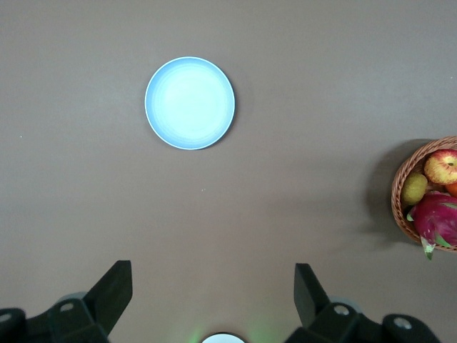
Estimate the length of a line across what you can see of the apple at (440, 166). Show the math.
Actual size ≈ 6.9 cm
Opposite edges: (440, 150), (440, 184)
Apparent size = 184 − 150 = 34 px
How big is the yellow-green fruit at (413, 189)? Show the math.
Actual size ≈ 6.6 cm
Opposite edges: (410, 204), (418, 174)
Apparent size = √((418 − 410)² + (204 − 174)²) = 31 px
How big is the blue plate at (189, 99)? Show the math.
Actual size ≈ 19.8 cm
Opposite edges: (189, 57), (189, 149)
Apparent size = 149 − 57 = 92 px
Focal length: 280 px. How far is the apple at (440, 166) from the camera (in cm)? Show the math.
Depth = focal length × actual size / apparent size = 280 × 6.9 / 34 = 56.8 cm
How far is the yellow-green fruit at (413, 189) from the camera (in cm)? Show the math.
Depth = focal length × actual size / apparent size = 280 × 6.6 / 31 = 59.6 cm
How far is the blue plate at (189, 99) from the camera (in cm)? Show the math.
Depth = focal length × actual size / apparent size = 280 × 19.8 / 92 = 60.3 cm
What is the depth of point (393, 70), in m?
0.598
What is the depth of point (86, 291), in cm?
71.5
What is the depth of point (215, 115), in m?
0.620
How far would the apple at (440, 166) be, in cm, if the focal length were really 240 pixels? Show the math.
Depth = focal length × actual size / apparent size = 240 × 6.9 / 34 = 48.7 cm
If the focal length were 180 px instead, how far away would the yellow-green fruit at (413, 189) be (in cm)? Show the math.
Depth = focal length × actual size / apparent size = 180 × 6.6 / 31 = 38.3 cm
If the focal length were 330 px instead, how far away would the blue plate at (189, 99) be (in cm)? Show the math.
Depth = focal length × actual size / apparent size = 330 × 19.8 / 92 = 71.0 cm
